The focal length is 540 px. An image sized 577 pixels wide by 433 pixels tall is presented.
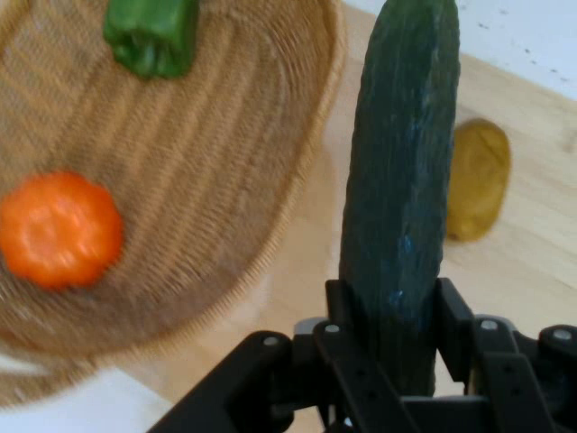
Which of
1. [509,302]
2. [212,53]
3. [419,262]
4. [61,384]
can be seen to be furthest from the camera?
[212,53]

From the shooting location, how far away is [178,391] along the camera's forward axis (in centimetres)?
39.8

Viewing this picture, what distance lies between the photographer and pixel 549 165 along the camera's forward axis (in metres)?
0.420

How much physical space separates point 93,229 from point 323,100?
181 mm

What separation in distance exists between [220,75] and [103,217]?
15.7 centimetres

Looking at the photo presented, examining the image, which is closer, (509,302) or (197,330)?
(197,330)

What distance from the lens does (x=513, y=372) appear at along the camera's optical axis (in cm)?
10.8

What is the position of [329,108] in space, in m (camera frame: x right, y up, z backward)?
(0.027, 0.072, -0.366)

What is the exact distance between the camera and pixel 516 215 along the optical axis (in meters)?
0.411

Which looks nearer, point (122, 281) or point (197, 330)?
point (197, 330)

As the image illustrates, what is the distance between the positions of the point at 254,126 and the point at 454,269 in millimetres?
191

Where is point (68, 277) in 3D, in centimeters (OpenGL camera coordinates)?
(-15.1, -4.2, -37.7)

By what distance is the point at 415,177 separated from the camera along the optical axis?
0.157 meters

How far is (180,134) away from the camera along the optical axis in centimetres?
44.6

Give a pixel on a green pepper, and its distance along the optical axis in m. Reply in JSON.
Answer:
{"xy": [151, 34], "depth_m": 0.402}

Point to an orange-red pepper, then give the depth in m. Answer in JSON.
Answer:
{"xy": [59, 227], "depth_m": 0.371}

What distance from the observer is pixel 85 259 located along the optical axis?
377 millimetres

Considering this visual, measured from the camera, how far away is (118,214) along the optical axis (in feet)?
1.338

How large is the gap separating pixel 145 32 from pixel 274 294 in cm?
21.5
